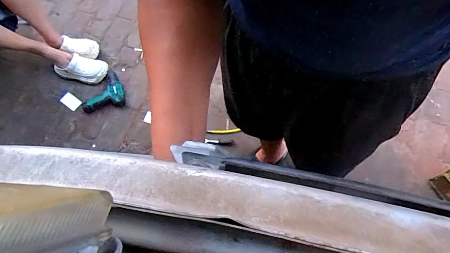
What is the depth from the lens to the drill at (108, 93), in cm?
149.9
